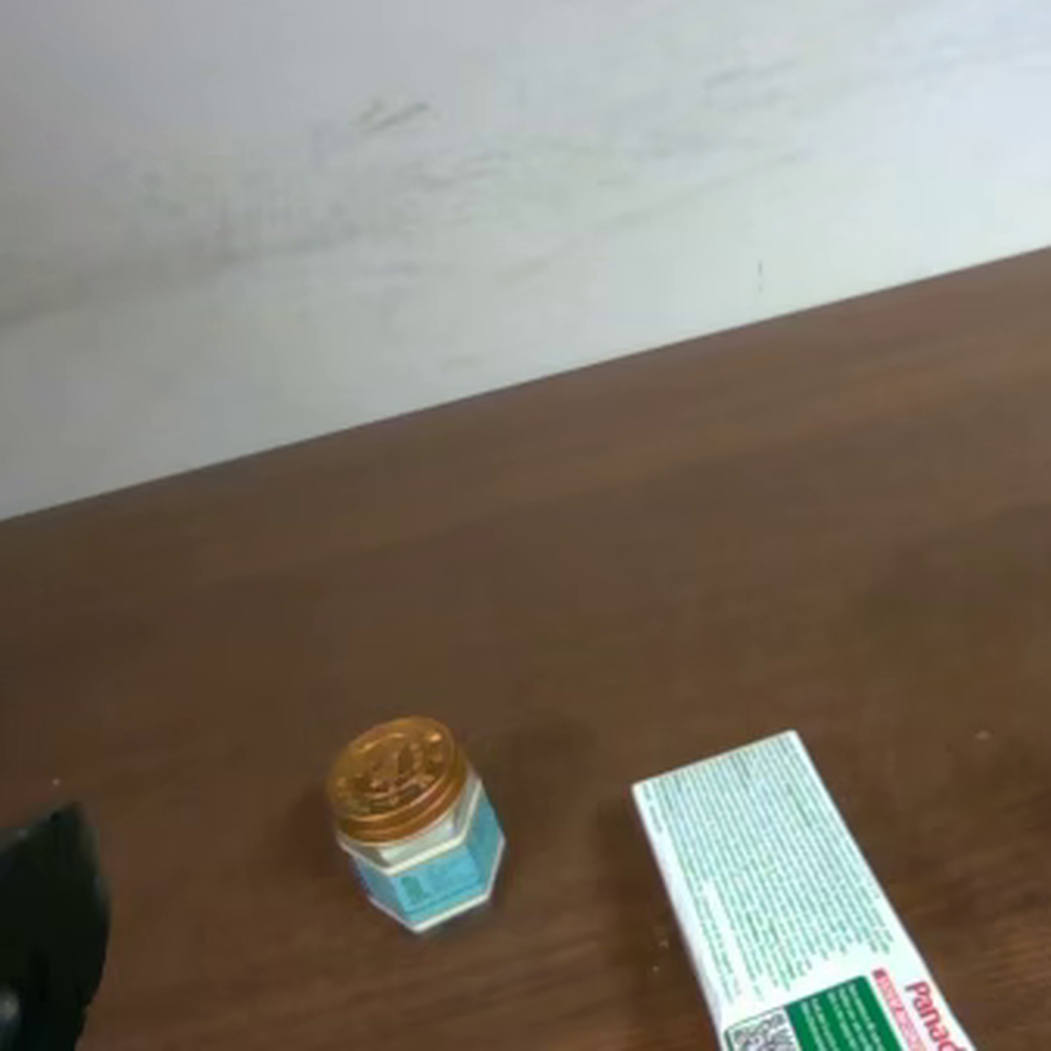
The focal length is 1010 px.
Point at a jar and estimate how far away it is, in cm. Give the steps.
Location: (421, 838)
Endpoints: (368, 730), (458, 911)
Size in the image = √((458 - 368)² + (911 - 730)²) = 202 px
Real size ≈ 5.9 cm
Distance from the camera = focal length · real size / size in the image = 1010 · 5.9 / 202 = 29.5 cm
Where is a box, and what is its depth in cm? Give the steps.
Location: (806, 962)
Endpoints: (693, 955), (877, 889)
Size in the image = √((877 - 693)² + (955 - 889)²) = 195 px
Real size ≈ 4.7 cm
Distance from the camera = focal length · real size / size in the image = 1010 · 4.7 / 195 = 24.3 cm
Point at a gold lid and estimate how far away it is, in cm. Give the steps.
Location: (399, 766)
Endpoints: (334, 810), (460, 747)
Size in the image = √((460 - 334)² + (810 - 747)²) = 141 px
Real size ≈ 3.8 cm
Distance from the camera = focal length · real size / size in the image = 1010 · 3.8 / 141 = 27.2 cm
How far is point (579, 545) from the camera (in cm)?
45.8
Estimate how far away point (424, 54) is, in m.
0.53
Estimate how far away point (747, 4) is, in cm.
52.9
